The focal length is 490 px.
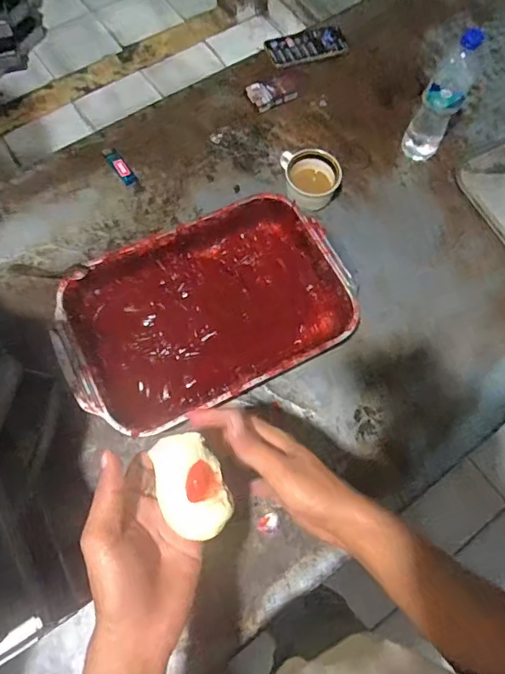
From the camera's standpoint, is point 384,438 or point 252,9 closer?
point 384,438

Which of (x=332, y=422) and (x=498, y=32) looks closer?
(x=332, y=422)

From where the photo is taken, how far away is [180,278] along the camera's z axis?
729 millimetres

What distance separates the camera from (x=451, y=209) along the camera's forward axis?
882 millimetres

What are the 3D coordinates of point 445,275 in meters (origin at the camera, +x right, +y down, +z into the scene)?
(0.326, -0.104, 0.835)

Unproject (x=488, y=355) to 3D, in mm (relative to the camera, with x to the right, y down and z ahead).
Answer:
(375, 29, 783)

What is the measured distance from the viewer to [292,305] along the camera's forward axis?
746 mm

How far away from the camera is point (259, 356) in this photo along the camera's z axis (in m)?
0.731

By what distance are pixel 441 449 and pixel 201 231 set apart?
0.493 metres

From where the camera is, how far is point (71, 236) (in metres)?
0.840

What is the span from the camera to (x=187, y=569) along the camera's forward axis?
15.14 inches

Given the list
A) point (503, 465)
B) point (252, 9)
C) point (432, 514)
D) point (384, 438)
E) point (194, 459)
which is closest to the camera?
point (194, 459)

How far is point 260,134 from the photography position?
911 mm

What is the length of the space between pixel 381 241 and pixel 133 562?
2.253 feet

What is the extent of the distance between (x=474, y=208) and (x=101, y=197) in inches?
26.50

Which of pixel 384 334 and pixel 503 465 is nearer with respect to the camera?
pixel 384 334

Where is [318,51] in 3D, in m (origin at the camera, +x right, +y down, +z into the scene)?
(0.132, -0.570, 0.984)

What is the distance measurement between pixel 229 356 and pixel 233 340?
0.081 ft

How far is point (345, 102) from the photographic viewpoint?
0.950 metres

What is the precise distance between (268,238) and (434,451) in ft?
1.335

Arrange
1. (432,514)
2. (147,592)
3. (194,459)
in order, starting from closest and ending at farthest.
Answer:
(147,592), (194,459), (432,514)

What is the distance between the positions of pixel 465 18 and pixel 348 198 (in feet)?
1.667

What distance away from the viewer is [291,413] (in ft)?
2.382
